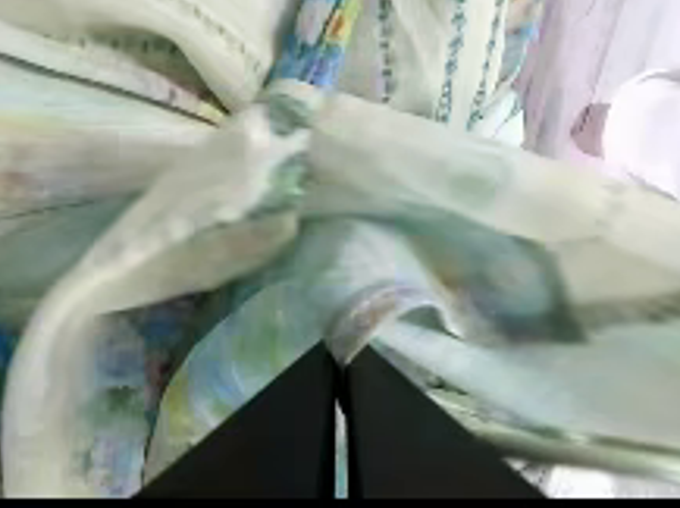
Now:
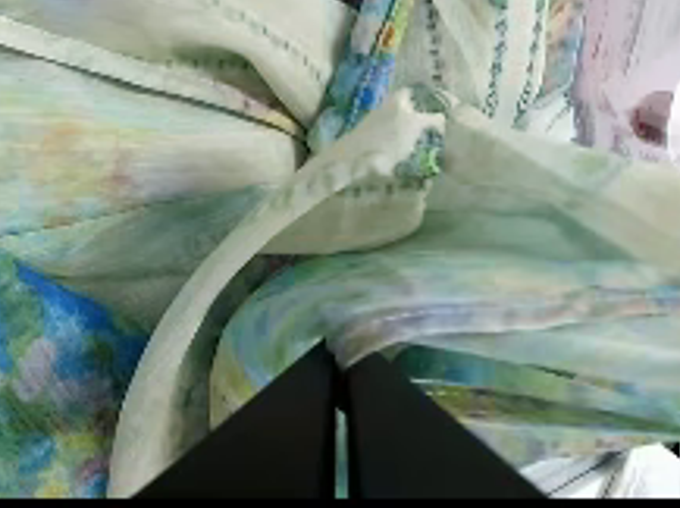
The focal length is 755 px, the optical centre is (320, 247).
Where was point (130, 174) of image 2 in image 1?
[28, 171]
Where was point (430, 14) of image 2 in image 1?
[383, 3]
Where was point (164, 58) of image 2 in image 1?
[76, 36]
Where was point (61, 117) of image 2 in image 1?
out of view
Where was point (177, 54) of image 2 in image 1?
[92, 33]
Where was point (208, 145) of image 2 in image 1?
[126, 141]
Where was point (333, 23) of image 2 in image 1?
[276, 7]
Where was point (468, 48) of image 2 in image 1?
[423, 44]
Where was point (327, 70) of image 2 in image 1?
[267, 60]
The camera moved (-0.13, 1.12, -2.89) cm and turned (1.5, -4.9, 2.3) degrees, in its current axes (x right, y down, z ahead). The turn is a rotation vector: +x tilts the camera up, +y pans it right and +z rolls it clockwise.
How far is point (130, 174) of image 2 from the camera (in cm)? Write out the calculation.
Match in image 1: (28, 171)
Lens distortion: small
Without the rotation = (28, 171) rotated by (-1.5, 4.9, -2.3) degrees = (98, 203)
Parallax in x = 98 - 130 = -32 px
Pixels from centre = 98 - 320 = -222 px
Depth = (focal length * move right - pixels from centre * move ahead) / parallax = (755 * (-0.13) - (-222) * (-2.89)) / (-32) = (-98.15 - 641.58) / (-32) = -739.73 / (-32) = 23.1 cm
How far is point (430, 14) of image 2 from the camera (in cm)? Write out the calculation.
Match in image 1: (383, 3)
Lens distortion: small
Without the rotation = (383, 3) rotated by (-1.5, 4.9, -2.3) degrees = (438, 19)
Parallax in x = 438 - 430 = 8 px, too small to triangulate
Estimated depth ~ 30.7 cm
